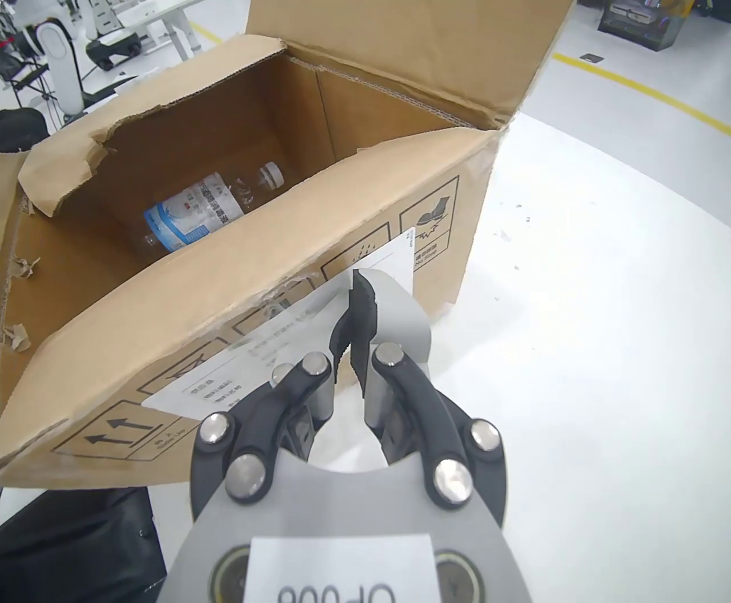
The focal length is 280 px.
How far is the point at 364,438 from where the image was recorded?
21.0 centimetres

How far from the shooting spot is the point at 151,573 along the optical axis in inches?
17.20

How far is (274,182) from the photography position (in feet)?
0.99

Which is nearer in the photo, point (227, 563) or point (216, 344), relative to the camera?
point (227, 563)

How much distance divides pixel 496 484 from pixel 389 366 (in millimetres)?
38

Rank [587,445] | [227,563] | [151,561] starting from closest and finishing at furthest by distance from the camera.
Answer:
[227,563] → [587,445] → [151,561]

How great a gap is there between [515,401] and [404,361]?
174 mm

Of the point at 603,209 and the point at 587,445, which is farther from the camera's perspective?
the point at 603,209

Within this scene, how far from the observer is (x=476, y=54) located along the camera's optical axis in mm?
107

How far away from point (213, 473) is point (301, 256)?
0.223ft

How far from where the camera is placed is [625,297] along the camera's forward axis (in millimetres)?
225

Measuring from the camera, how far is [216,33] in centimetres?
280.6

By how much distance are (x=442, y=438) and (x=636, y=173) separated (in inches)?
16.05

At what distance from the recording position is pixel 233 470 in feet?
0.18

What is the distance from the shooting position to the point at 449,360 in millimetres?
228

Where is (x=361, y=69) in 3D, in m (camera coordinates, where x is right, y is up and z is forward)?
(0.002, 0.130, 0.155)

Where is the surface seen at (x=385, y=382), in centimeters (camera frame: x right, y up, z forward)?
(0.8, -2.6, 8.0)

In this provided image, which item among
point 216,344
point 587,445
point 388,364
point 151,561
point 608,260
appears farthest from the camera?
point 151,561

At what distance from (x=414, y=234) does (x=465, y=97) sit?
0.06 metres

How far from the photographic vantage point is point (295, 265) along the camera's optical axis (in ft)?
0.33

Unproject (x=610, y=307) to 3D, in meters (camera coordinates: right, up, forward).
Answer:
(0.219, -0.014, 0.224)

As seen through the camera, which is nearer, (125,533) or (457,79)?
(457,79)

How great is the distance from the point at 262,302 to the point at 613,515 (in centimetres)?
25.5
